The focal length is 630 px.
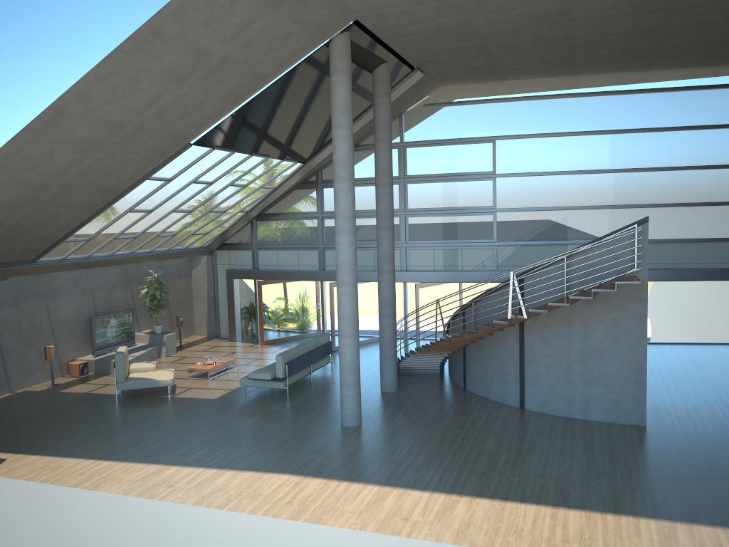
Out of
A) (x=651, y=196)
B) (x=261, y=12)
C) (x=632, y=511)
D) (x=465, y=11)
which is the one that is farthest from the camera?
(x=651, y=196)

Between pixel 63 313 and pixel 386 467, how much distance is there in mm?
10317

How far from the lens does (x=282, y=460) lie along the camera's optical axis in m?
9.88

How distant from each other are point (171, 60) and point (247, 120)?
10.6ft

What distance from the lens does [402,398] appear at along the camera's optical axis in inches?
515

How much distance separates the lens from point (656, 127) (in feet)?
51.0

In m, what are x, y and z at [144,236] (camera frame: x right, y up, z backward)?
(-5.47, 0.91, -15.74)

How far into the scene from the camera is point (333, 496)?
8.56 meters

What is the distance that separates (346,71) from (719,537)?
8.66m

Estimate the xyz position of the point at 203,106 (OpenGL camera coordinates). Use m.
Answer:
(-2.78, 2.88, -10.87)

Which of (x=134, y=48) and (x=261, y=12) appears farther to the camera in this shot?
(x=261, y=12)

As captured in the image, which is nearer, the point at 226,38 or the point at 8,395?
the point at 226,38

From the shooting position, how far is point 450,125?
1667cm

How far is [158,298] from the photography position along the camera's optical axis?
1805cm

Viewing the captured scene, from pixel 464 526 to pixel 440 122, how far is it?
11.6m

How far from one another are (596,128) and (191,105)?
10235mm

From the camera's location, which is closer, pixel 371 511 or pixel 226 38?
pixel 371 511

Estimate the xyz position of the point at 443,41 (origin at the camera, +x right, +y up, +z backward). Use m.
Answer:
(1.54, 4.51, -12.29)

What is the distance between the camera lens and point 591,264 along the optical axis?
1109 cm

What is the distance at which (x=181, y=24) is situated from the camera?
8.39 m

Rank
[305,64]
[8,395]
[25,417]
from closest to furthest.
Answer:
1. [305,64]
2. [25,417]
3. [8,395]

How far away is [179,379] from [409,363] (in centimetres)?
557

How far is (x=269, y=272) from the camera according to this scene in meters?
18.9
